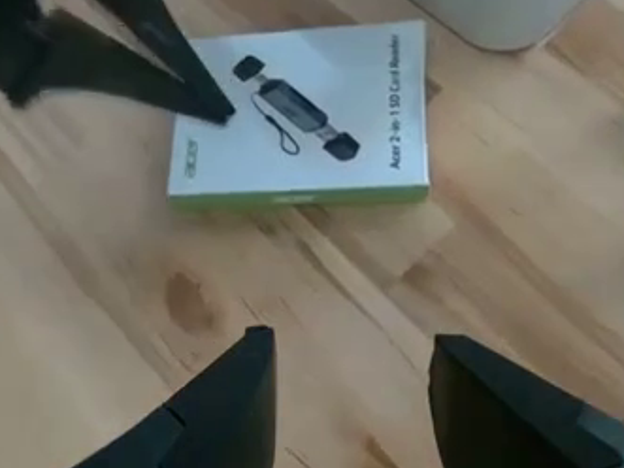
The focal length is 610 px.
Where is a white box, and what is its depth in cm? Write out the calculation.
Pixel: (325, 83)
Edge pixels: (177, 119), (424, 111)
Apparent size = √((424 − 177)² + (119 − 111)²) = 247 px
Real size ≈ 11.4 cm
Distance = focal length × real size / apparent size = 610 × 11.4 / 247 = 28.2 cm
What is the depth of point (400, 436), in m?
0.240
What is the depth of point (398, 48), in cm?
27.8
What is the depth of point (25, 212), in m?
0.312
